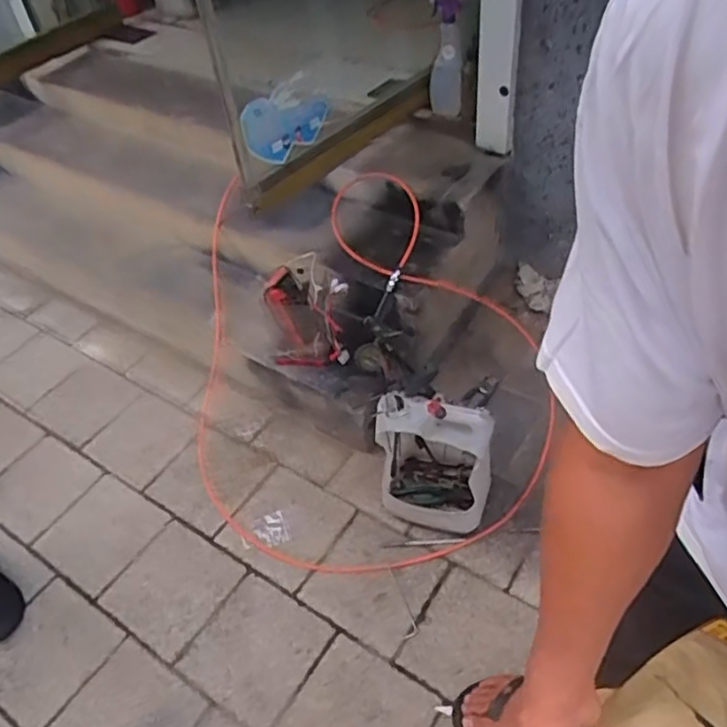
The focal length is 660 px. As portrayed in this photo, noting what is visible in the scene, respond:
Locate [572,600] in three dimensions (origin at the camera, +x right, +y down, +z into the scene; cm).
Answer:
(16.5, 18.6, 51.8)

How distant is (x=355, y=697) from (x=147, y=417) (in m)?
0.89

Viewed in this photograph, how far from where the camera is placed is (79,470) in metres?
1.65

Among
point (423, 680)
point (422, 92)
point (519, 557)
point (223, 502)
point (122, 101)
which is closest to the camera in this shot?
point (423, 680)

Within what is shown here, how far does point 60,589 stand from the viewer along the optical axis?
1.44 meters

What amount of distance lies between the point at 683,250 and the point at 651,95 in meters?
0.06

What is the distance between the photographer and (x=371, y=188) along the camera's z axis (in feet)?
5.47

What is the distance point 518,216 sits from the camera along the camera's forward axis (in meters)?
1.76

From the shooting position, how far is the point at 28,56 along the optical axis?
2.07 meters

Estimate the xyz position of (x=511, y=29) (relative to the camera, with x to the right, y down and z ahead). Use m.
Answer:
(0.335, -0.756, 1.490)

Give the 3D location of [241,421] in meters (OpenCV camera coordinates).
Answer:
(-0.318, 0.151, 1.709)

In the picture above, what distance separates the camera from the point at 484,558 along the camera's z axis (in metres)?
1.41

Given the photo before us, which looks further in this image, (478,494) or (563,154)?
(563,154)

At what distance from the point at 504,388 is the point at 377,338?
1.262 ft

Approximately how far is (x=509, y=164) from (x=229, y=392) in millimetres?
922

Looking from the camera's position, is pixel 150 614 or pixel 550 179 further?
pixel 550 179

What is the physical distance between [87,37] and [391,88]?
3.411 feet

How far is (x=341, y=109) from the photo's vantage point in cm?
184.3

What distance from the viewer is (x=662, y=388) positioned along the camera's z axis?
0.35m

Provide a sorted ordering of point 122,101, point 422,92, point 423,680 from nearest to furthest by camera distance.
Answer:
point 423,680
point 422,92
point 122,101

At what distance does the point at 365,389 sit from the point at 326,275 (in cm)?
28.5

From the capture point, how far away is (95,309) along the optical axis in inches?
76.40

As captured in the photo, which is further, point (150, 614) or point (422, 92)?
point (422, 92)
